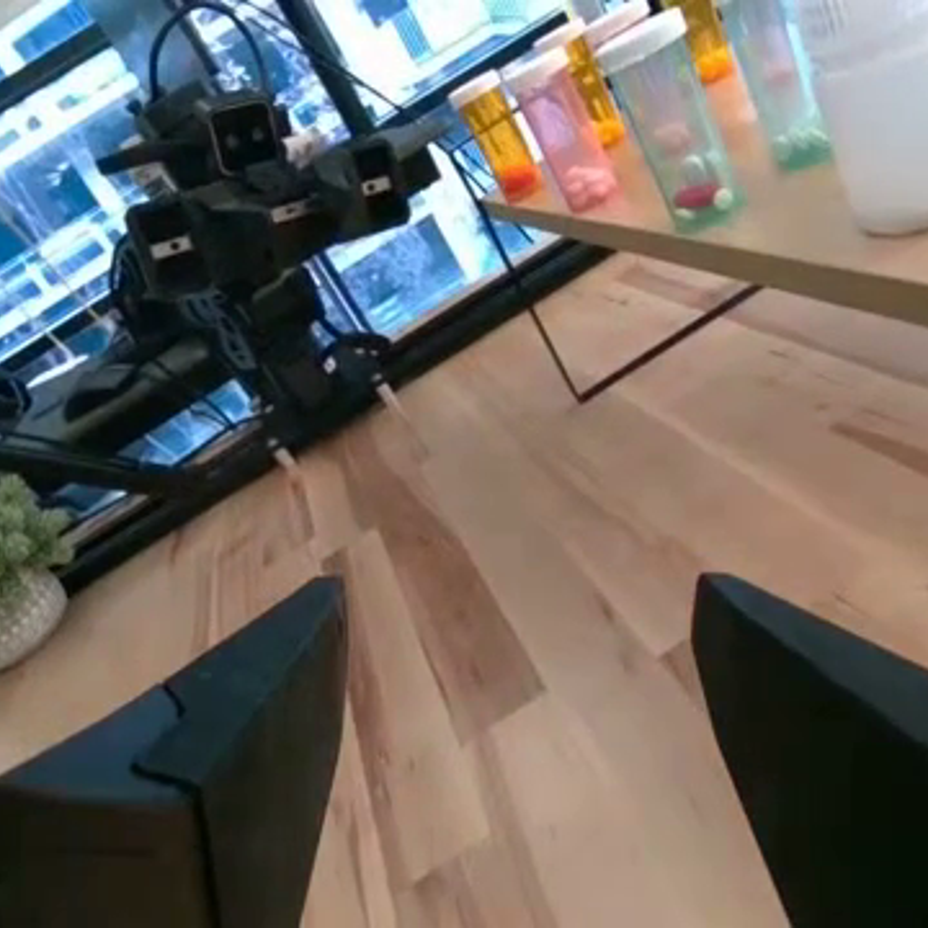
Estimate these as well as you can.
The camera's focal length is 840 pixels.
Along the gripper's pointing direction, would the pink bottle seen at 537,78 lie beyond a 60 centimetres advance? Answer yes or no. No
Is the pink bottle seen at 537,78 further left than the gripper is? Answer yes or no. No
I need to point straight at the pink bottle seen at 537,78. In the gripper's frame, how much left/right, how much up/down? Right 2.2 centimetres, up 8.3 centimetres
